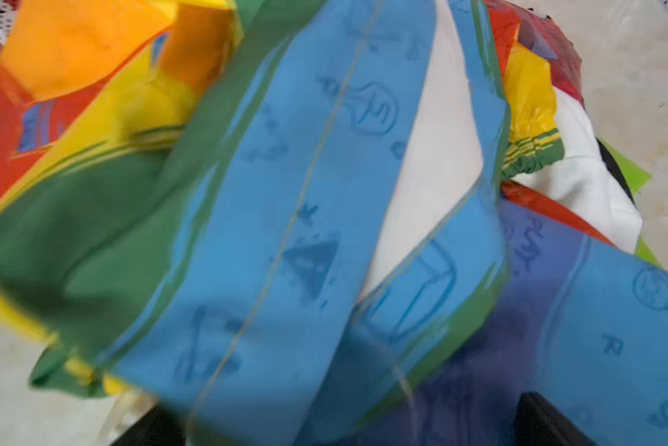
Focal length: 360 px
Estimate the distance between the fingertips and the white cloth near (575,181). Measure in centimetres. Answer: The gap between the jaw tips and the white cloth near (575,181) is about 15.1 cm.
